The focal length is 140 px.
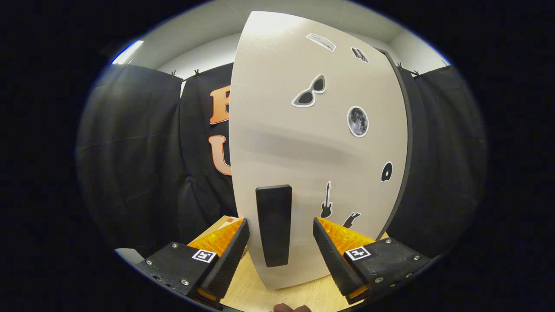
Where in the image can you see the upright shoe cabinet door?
(303, 143)

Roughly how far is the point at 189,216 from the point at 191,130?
726 millimetres

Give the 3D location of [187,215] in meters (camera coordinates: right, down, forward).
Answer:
(-0.684, 0.449, 0.804)

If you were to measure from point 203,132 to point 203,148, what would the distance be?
0.428ft

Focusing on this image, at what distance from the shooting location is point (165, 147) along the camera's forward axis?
0.75m

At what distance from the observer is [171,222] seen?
67.9 centimetres

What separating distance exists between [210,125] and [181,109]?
0.35m

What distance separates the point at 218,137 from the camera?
32.70 inches

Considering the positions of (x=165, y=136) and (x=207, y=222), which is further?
(x=207, y=222)

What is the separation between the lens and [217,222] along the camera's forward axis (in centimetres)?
77.5

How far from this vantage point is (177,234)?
2.245ft

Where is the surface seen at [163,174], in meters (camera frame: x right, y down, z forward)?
(-0.803, 0.103, 0.714)

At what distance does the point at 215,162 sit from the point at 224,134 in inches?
8.65

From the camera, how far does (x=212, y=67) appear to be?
31.10 inches

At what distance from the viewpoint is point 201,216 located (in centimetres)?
88.3

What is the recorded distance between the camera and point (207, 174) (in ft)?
2.94
